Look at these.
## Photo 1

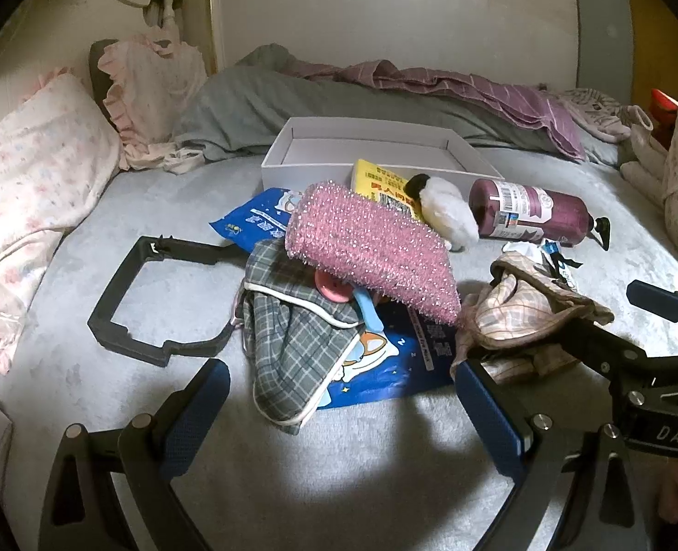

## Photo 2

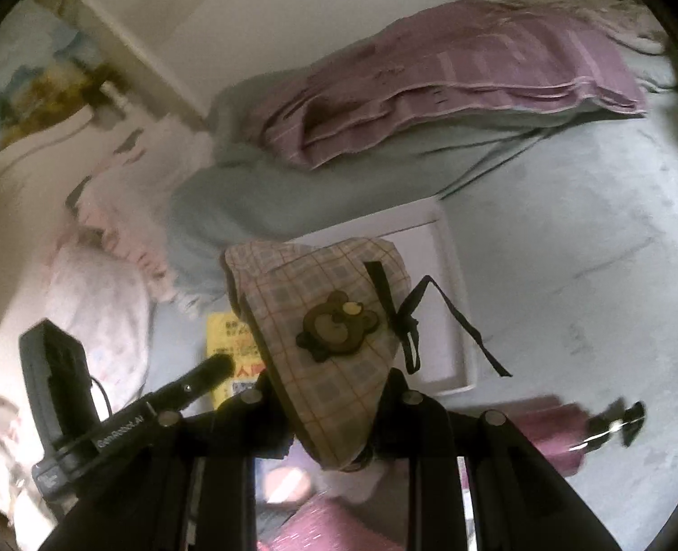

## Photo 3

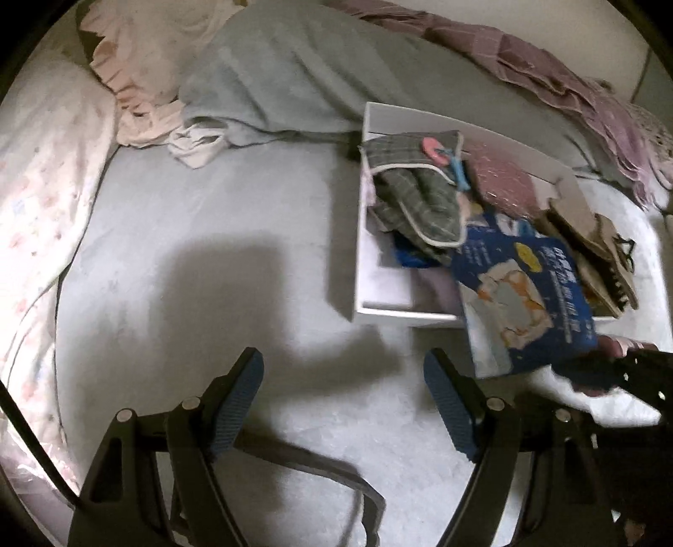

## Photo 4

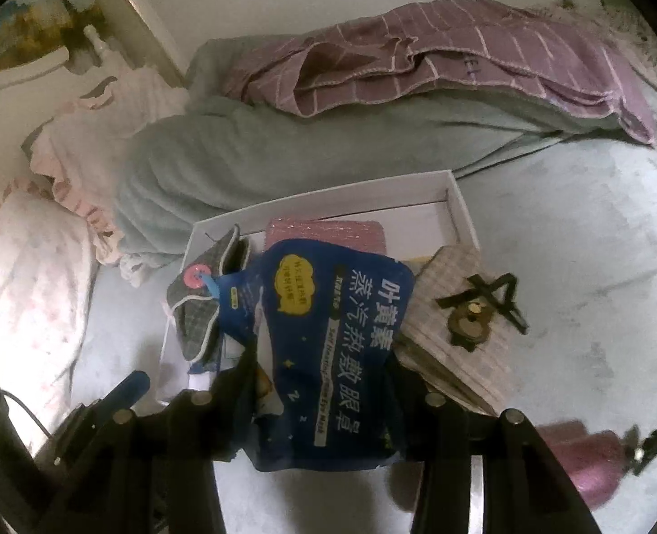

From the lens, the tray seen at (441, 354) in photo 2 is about 23 cm away.
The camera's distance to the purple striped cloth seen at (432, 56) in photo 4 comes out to 19 cm.
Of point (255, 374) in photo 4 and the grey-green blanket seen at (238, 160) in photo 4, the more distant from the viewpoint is the grey-green blanket seen at (238, 160) in photo 4.
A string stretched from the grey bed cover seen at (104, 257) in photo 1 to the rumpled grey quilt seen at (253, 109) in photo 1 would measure 32 cm.
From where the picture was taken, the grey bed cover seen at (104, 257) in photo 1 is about 25 cm away.
